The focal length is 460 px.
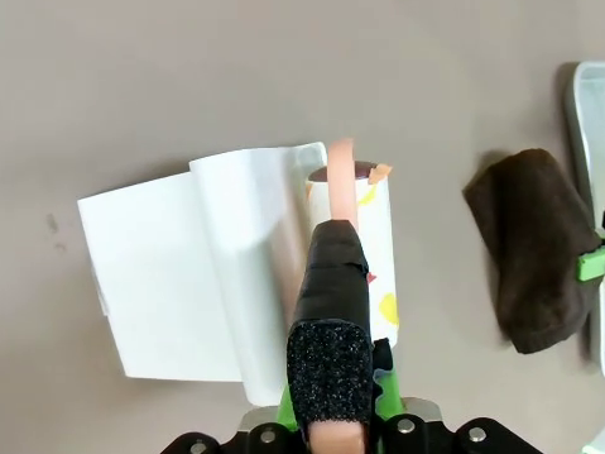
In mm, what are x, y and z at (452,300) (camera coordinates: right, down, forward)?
(118, 57, 344)

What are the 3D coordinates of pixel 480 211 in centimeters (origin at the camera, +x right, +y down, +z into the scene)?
(14.1, -1.2, 34.6)

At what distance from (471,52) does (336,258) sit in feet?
0.941

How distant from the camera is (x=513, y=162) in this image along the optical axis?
0.334m

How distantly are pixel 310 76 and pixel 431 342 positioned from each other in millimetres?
214

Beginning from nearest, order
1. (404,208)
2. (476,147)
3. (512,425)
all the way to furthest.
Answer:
(404,208) < (476,147) < (512,425)

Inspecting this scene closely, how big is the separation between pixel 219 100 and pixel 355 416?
20.5 cm

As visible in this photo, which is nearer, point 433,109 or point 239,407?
point 239,407

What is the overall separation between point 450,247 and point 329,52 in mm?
170

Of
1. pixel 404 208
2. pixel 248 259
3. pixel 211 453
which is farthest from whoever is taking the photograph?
pixel 404 208

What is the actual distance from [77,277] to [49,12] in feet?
0.497

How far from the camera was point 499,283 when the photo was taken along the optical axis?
1.206 ft

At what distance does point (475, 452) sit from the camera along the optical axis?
10.0 centimetres

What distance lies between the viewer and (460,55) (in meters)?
0.342

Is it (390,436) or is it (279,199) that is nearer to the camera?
(390,436)

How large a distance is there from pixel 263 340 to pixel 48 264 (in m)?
0.129

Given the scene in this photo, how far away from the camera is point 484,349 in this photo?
1.195ft

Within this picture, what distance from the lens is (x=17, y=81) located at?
0.208 metres

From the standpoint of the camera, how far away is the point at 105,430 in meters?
0.235

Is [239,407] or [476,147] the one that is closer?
[239,407]

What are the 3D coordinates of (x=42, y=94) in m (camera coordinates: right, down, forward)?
(-0.141, -0.072, 0.215)

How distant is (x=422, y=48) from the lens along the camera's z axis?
1.066 ft

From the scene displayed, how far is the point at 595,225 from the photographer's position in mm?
425
